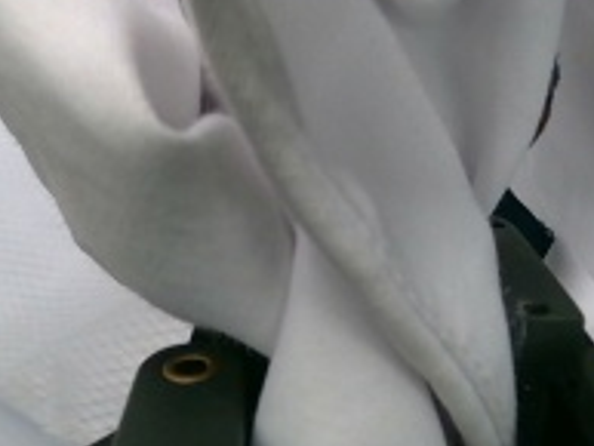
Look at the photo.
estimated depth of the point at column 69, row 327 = 334 mm
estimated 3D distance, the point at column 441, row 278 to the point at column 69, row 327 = 294 mm
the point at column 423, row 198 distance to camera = 75 mm
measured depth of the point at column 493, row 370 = 75 mm
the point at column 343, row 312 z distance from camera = 74 mm
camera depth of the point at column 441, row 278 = 74 mm
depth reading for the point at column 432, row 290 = 74 mm
